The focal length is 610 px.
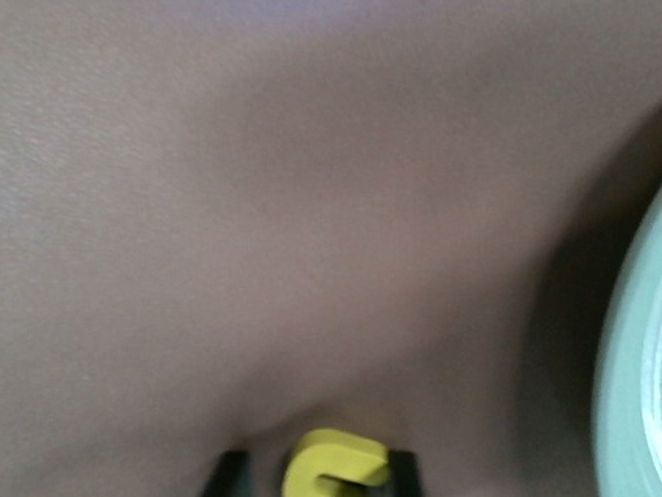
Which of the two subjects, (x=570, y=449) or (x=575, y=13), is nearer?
(x=575, y=13)

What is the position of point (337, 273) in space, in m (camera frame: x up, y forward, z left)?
(-0.006, 0.145, -0.002)

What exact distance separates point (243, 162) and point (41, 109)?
0.149 feet

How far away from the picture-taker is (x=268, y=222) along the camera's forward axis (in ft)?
0.466

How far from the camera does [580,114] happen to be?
13.7 centimetres

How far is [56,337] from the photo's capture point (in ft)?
0.484

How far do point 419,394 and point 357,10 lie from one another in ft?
0.305

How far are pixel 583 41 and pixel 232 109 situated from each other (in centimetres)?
8.0

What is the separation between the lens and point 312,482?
5.83 inches

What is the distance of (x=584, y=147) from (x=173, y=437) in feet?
0.406

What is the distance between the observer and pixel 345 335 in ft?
0.487

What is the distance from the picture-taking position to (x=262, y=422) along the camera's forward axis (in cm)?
15.3

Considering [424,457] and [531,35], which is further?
[424,457]

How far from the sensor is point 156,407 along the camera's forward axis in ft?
0.498

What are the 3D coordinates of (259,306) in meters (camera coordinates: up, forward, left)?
(-0.014, 0.147, 0.017)

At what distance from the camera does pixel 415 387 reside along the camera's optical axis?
0.497 feet

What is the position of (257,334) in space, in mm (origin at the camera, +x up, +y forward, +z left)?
(-21, 148, 18)

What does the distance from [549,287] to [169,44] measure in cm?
10.5

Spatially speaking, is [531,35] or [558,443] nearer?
[531,35]

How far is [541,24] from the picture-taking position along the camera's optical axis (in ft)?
0.437

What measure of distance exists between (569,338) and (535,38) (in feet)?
0.240
